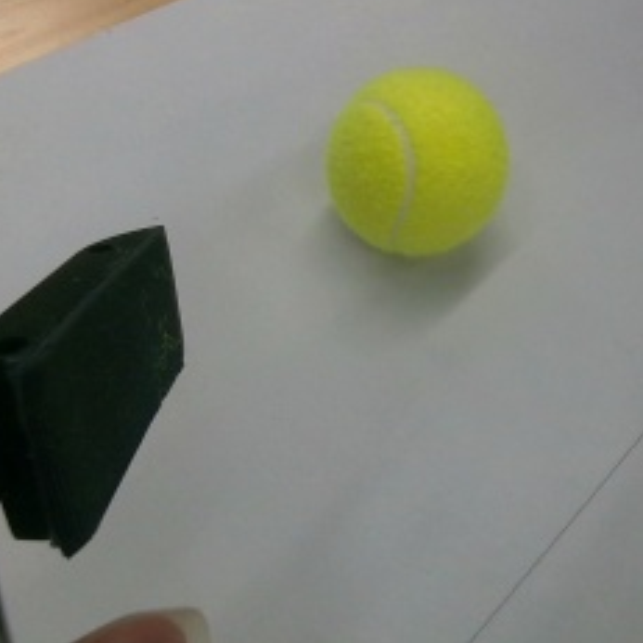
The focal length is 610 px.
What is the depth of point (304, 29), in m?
0.303
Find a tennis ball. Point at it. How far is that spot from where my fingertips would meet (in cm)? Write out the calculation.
Where the fingertips would meet: pixel (418, 285), depth ≈ 10.8 cm
Tennis ball: pixel (418, 140), depth ≈ 19.1 cm
Ahead = object depth - fingertip depth = 19.1 - 10.8 = 8.3 cm
Right of the fingertips ≈ 0.4 cm
Down from the fingertips ≈ -5.0 cm
Straight-line distance = √(ahead² + right² + down²) = √(8.3² + 0.4² + (-5.0)²) = 9.7 cm
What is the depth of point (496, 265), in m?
0.241
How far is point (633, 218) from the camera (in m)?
0.263
